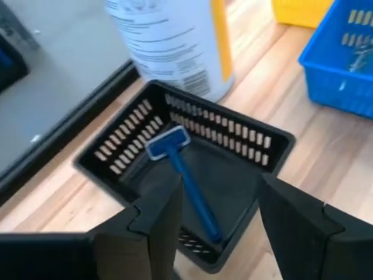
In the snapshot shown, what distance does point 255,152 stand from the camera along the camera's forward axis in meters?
0.219

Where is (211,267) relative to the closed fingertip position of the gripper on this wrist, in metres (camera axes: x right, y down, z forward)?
(0.000, 0.056, 0.040)

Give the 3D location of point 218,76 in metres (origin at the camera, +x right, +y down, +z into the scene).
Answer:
(0.033, -0.066, 0.263)

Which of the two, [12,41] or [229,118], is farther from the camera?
[12,41]

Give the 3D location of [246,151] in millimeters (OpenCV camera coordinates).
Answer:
(55, 11, 226)

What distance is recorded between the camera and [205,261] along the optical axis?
15.3 cm

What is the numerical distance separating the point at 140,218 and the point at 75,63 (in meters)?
2.242

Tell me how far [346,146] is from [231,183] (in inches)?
4.39

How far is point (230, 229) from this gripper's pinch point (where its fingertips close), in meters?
0.115

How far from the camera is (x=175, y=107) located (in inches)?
10.11

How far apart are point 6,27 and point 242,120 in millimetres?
2722

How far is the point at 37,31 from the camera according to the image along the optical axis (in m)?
2.522

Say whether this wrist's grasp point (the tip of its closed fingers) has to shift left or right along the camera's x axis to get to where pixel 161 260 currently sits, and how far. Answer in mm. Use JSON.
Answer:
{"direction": "left", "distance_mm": 23}

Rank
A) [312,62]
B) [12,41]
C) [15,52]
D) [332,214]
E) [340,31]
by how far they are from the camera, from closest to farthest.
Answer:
[332,214] → [312,62] → [340,31] → [15,52] → [12,41]

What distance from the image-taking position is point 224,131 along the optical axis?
227 mm

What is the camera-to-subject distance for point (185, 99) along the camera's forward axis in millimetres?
237

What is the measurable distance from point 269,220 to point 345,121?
197mm

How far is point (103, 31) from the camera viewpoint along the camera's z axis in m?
2.208

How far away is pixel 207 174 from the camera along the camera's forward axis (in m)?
0.241

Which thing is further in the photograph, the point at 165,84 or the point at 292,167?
the point at 165,84

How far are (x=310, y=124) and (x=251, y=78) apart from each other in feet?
0.304

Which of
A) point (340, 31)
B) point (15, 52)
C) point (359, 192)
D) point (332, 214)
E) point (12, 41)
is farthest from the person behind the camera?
point (12, 41)

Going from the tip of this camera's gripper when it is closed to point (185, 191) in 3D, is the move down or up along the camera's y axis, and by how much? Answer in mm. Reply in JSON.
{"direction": "down", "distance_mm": 28}

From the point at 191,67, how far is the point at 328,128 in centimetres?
14.5

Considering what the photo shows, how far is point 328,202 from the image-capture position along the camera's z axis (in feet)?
0.659

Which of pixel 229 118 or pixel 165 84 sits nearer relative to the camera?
pixel 229 118

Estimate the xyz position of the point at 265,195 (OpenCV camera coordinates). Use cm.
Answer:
(3.0, 2.1, 9.3)
